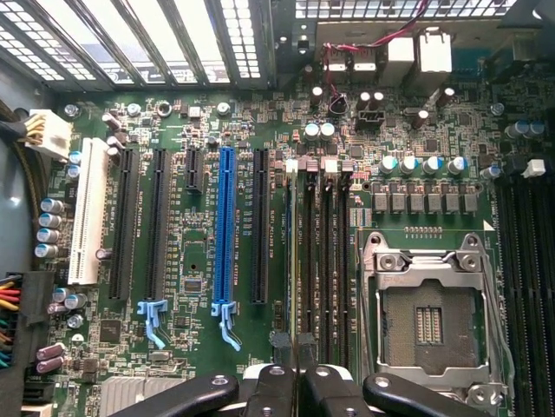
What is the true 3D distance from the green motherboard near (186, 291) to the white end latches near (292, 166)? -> My estimate is 9.6 cm.
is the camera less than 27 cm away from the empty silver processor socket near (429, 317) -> Yes.
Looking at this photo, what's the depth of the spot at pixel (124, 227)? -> Roughly 20.2 cm.
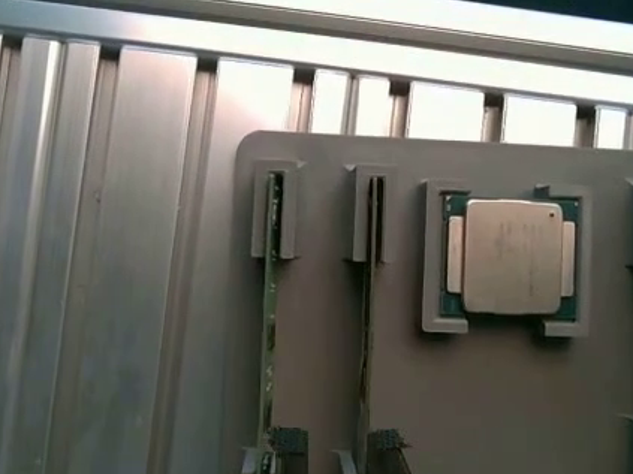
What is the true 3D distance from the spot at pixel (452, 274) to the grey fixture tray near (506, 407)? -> My estimate is 6.0 cm.
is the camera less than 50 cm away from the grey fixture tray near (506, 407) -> Yes.
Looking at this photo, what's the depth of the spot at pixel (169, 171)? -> Roughly 23.8 cm.
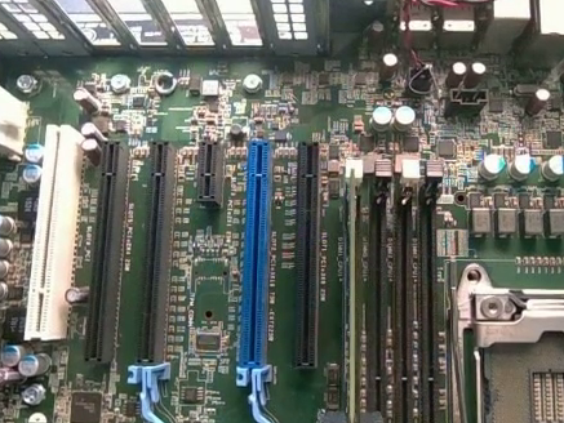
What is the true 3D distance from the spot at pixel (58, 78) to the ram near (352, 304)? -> My estimate is 16.5 cm.
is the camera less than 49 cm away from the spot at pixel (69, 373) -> Yes.
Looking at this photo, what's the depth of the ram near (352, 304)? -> Roughly 18.6 cm.
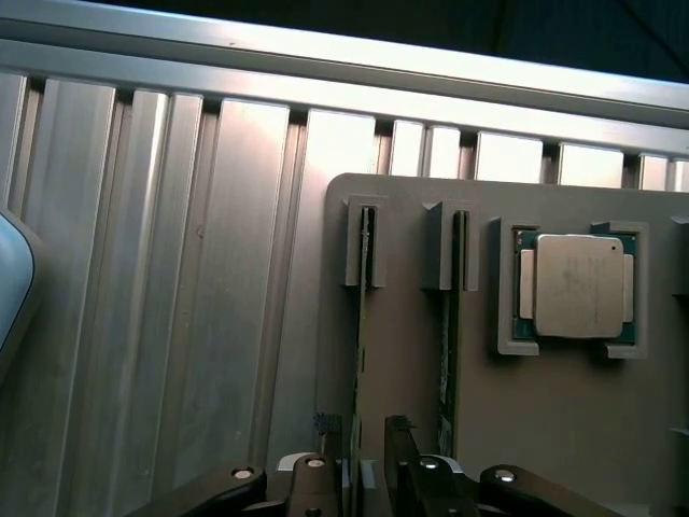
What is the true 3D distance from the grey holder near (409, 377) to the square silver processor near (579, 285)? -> My estimate is 8.0 cm.
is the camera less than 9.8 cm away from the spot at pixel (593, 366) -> No.
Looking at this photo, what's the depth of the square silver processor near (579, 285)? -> Roughly 17.4 cm.
